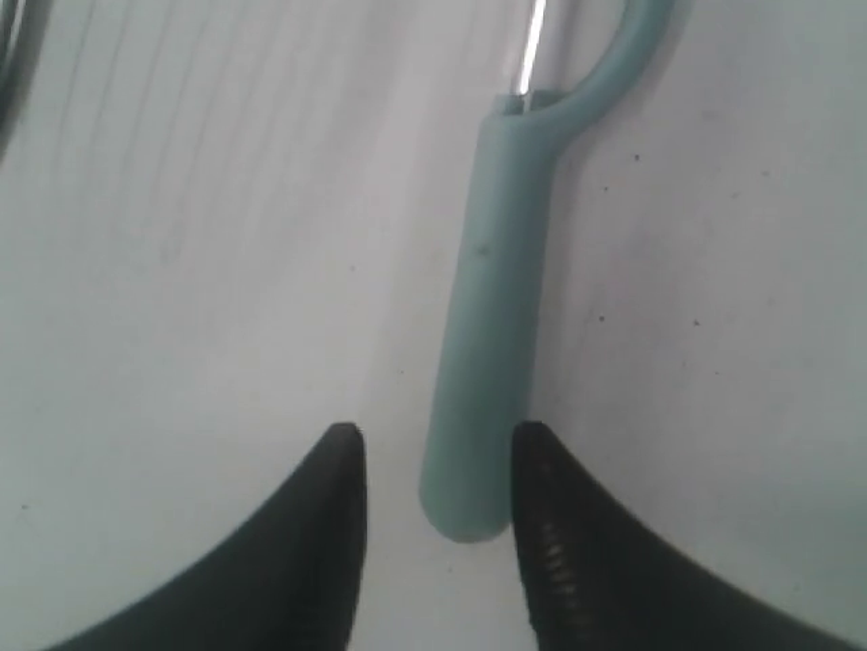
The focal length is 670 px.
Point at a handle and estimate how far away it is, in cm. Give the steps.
Pixel: (485, 362)
Opposite edges: (458, 540), (523, 129)
Apparent size = √((523 - 458)² + (540 - 129)²) = 416 px
Actual size ≈ 10.0 cm
Depth = focal length · actual size / apparent size = 670 · 10.0 / 416 = 16.1 cm
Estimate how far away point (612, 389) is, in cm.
16.8
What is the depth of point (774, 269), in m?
0.16
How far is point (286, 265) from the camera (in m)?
0.16
